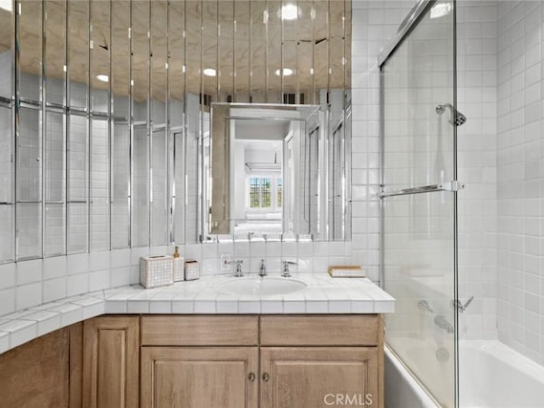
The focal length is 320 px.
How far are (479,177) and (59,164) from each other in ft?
7.18

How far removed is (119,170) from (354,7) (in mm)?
1646

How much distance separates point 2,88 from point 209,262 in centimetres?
121

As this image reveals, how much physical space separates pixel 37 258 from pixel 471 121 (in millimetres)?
2316

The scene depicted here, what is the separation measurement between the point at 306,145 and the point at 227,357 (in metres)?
1.22

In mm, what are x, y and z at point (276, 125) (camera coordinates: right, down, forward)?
(28, -467, 1923)

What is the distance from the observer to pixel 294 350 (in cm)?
137

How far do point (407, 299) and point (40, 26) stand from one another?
2.03 metres

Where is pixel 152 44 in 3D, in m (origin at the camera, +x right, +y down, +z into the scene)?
(-0.64, -0.85, 1.72)

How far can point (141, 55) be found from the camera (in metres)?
1.68

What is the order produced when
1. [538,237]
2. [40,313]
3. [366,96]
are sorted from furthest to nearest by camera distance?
[366,96]
[538,237]
[40,313]

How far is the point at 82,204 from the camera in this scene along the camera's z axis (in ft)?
4.81

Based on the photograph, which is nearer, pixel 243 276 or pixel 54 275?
pixel 54 275

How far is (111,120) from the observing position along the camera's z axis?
157 cm

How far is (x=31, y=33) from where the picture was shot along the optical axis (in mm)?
1295

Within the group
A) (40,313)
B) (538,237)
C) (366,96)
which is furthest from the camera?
(366,96)

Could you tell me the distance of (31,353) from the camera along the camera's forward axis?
117 cm

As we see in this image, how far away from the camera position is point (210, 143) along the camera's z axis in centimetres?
187

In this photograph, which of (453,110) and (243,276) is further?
(243,276)

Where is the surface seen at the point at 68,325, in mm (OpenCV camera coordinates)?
(-802, 478, 1254)

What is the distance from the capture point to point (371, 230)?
194 cm

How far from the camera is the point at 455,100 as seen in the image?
1.24 metres

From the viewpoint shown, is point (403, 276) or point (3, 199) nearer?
point (3, 199)
